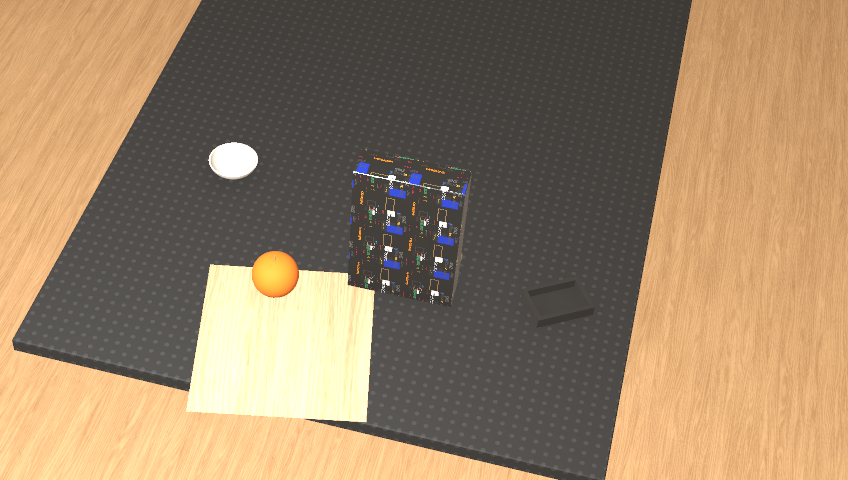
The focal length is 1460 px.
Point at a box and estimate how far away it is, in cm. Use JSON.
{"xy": [407, 226], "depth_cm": 236.8}
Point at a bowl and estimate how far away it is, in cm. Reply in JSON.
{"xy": [233, 160], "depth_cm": 268.7}
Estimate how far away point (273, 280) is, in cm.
242.6
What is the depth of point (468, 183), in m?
2.306
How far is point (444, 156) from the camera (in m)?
2.738
